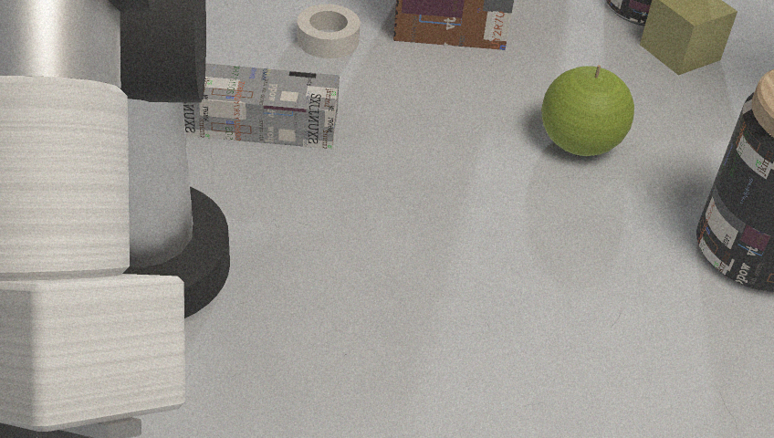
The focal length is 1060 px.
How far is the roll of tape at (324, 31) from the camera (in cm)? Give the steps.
Actual size ≈ 5.1 cm
Edges: (297, 31), (359, 31)
Apparent size = 359 − 297 = 62 px
Depth = focal length × actual size ÷ apparent size = 1060 × 5.1 ÷ 62 = 87.2 cm
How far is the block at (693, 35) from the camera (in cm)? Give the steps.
Actual size ≈ 6.9 cm
Edges: (646, 22), (724, 44)
Apparent size = √((724 − 646)² + (44 − 22)²) = 81 px
Depth = focal length × actual size ÷ apparent size = 1060 × 6.9 ÷ 81 = 90.3 cm
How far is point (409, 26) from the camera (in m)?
0.896
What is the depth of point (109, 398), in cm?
35.3
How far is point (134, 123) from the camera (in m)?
0.576
